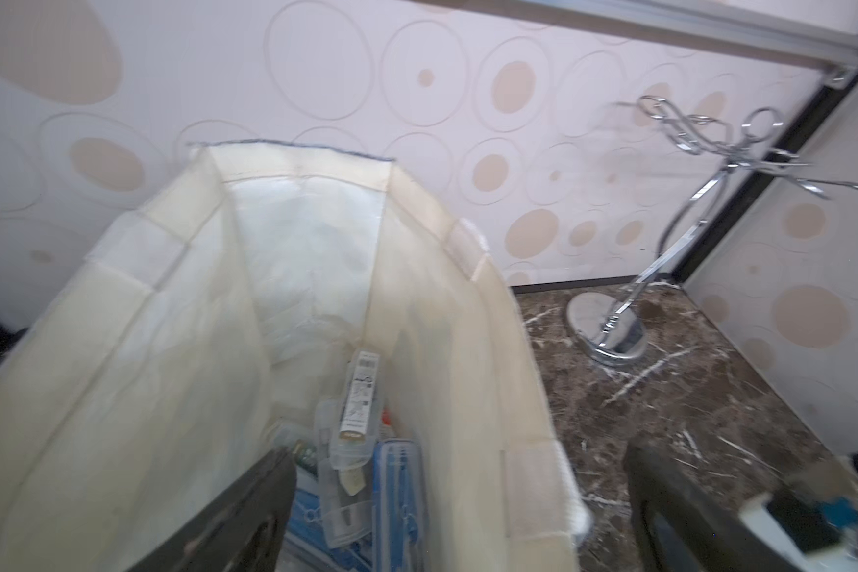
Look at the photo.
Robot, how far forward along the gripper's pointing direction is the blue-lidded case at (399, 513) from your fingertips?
4.5 inches

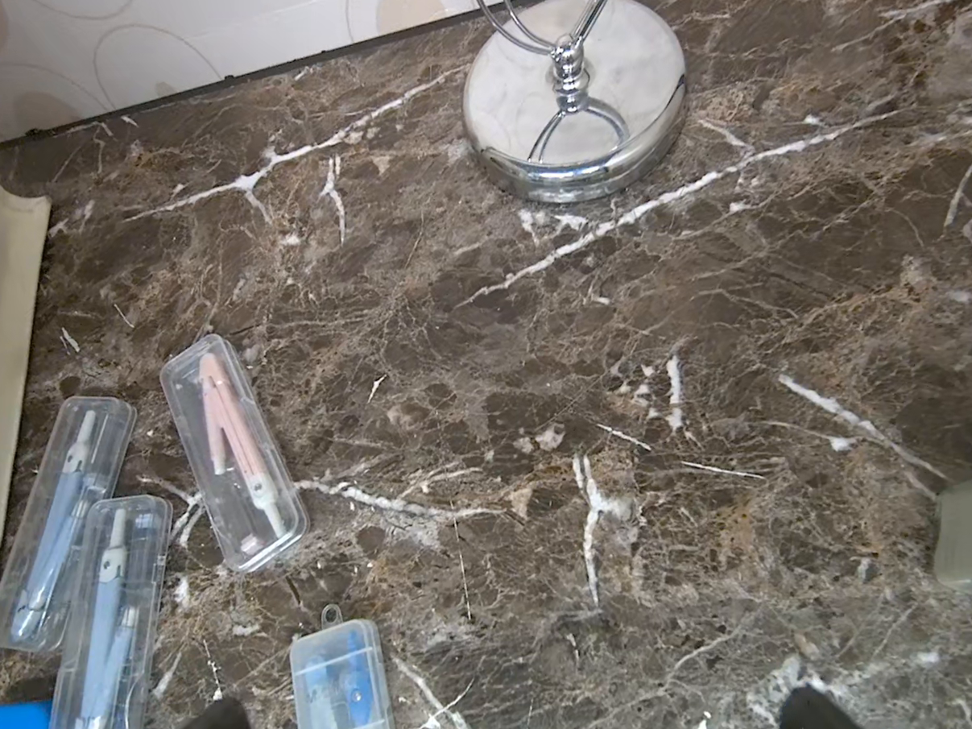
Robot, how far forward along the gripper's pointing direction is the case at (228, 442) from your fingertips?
8.4 inches

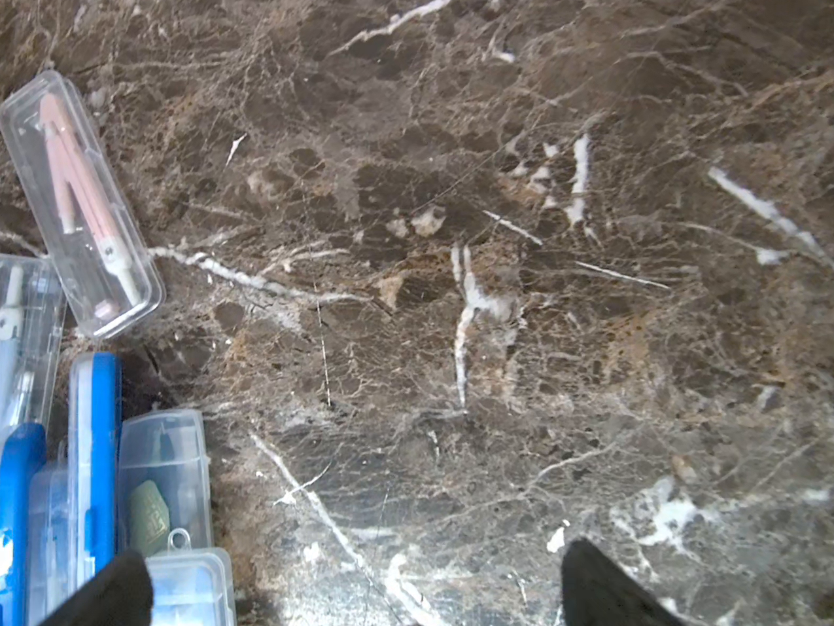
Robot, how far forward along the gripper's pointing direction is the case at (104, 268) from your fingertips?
6.0 inches

